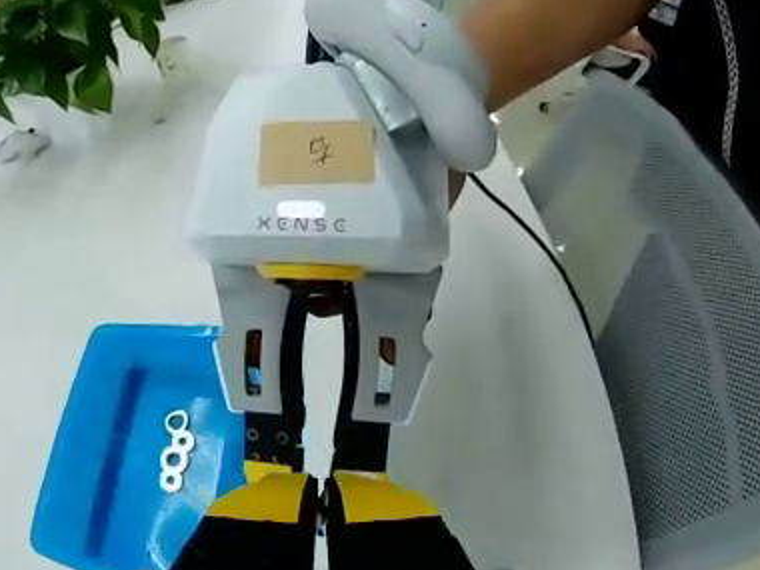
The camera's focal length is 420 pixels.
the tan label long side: 0.025 meters
